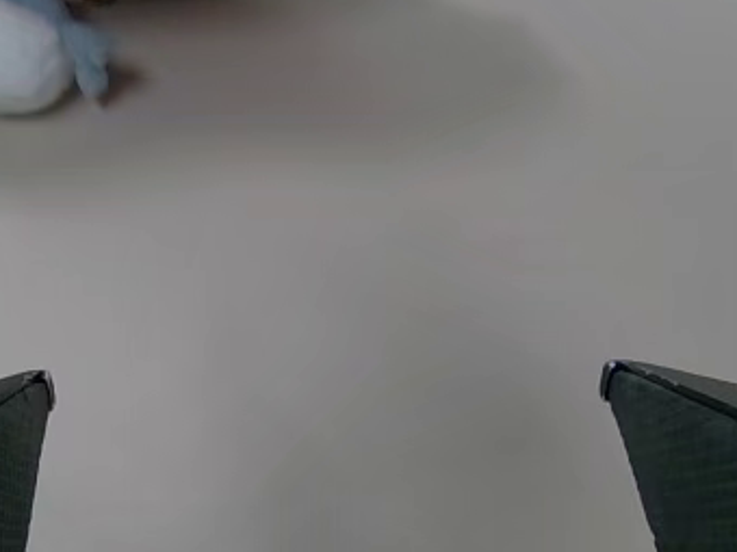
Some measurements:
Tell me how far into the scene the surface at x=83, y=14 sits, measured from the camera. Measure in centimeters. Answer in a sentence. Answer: From the lens, the surface at x=83, y=14 is about 32.5 centimeters away.
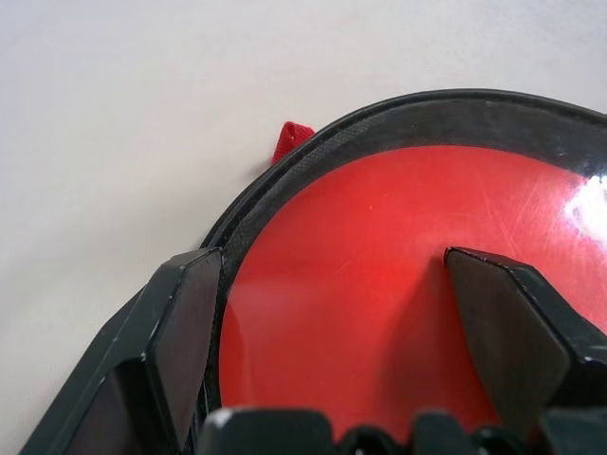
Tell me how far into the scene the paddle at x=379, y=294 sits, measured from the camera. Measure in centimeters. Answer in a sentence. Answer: From the lens, the paddle at x=379, y=294 is about 10.7 centimeters away.
